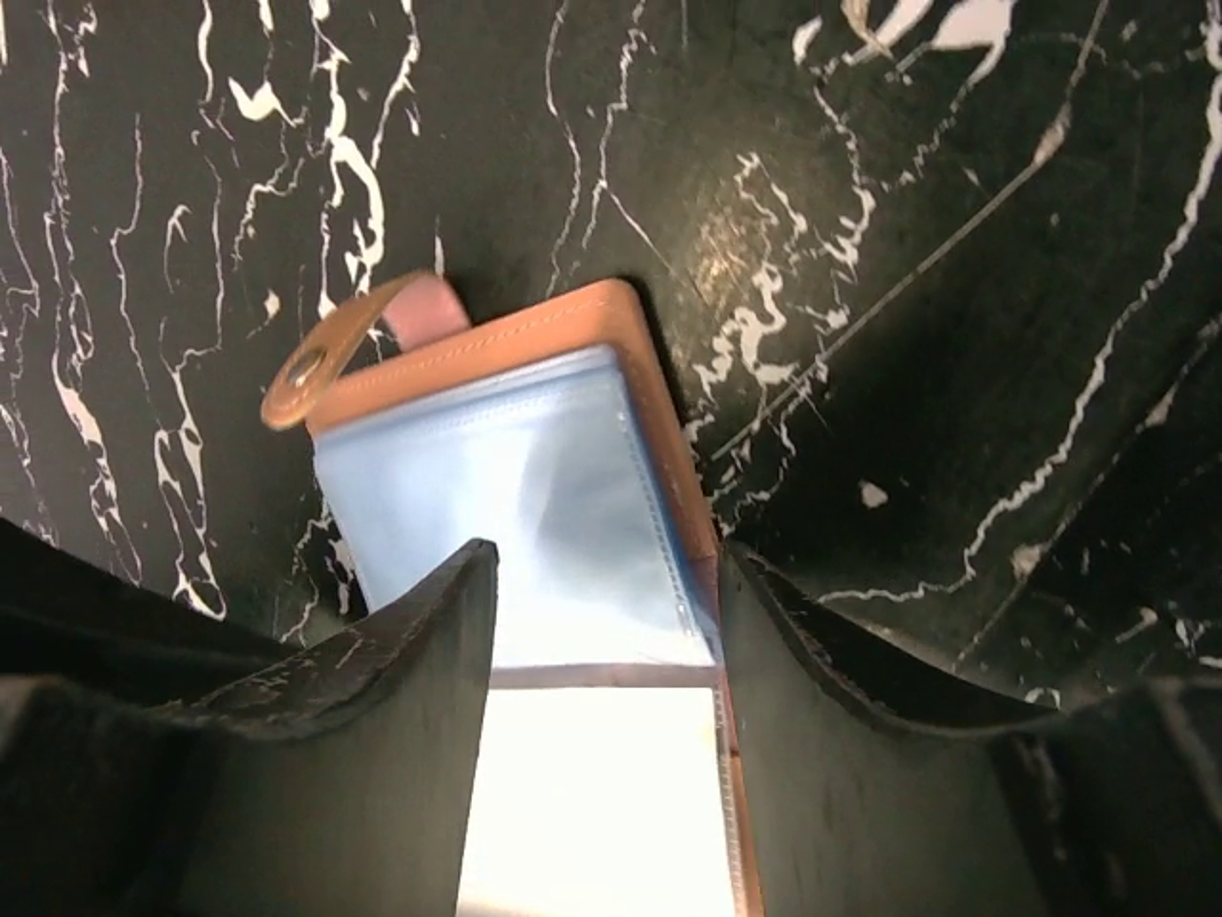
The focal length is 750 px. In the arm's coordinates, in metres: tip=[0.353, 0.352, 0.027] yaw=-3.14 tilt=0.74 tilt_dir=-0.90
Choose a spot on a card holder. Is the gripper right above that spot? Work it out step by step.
Card holder: at (506, 478)
Going straight down, the gripper lands at: (627, 550)
Offset right in the picture ≈ -0.028 m
Offset up in the picture ≈ 0.012 m
Picture right, in the arm's axes = (cos(yaw), sin(yaw)) = (cos(-3.14), sin(-3.14)) = (-1.000, -0.002)
Picture up, in the arm's axes = (-sin(yaw), cos(yaw)) = (0.002, -1.000)
Move = offset right * picture right + offset up * picture up = -0.028 * (-1.000, -0.002) + 0.012 * (0.002, -1.000) = (0.028, -0.012) m
Target = tip + move = (0.353, 0.352) + (0.028, -0.012) = (0.381, 0.340) m
Distance to move = sqrt(0.028^2 + (-0.012)^2) = 0.030 m
Lined up (within 0.02 m)? 0.030 >= 0.02, so no
